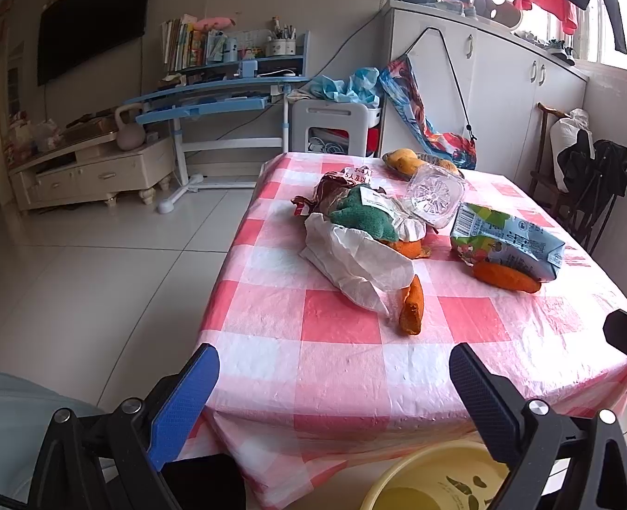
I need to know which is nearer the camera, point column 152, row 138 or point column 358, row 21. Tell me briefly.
Point column 358, row 21 is closer to the camera.
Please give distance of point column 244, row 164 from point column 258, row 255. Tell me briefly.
Roughly 1.430m in a straight line.
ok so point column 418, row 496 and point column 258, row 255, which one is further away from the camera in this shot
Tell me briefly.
Point column 418, row 496 is further.
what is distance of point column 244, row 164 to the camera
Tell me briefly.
Looks like 1.558m.
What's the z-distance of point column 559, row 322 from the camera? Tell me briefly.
It's about 0.191m away.
